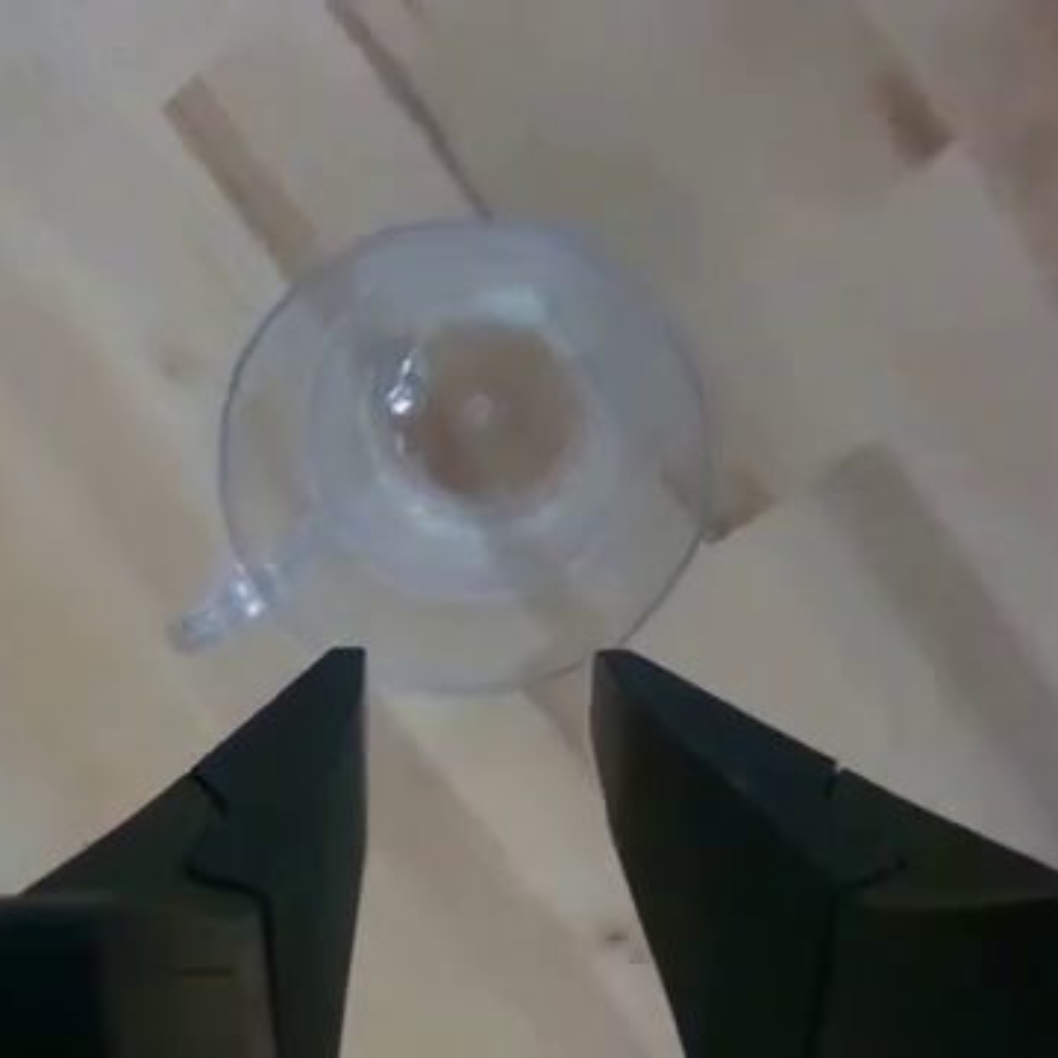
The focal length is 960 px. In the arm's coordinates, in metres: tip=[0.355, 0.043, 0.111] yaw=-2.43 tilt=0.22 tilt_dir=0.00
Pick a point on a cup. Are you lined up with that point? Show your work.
Cup: at (465, 445)
Spot straight below the gripper: (544, 499)
Offset right in the picture ~ -0.018 m
Offset up in the picture ~ 0.013 m
Picture right, in the arm's axes = (cos(yaw), sin(yaw)) = (cos(-2.43), sin(-2.43)) = (-0.757, -0.653)
Picture up, in the arm's axes = (-sin(yaw), cos(yaw)) = (0.653, -0.757)
Move = offset right * picture right + offset up * picture up = -0.018 * (-0.757, -0.653) + 0.013 * (0.653, -0.757) = (0.022, 0.002) m
New position = tip + move = (0.355, 0.043) + (0.022, 0.002) = (0.377, 0.045) m
Distance to move = sqrt(0.022**2 + 0.002**2) = 0.022 m
Lined up (within 0.02 m)? 0.022 >= 0.02, so no
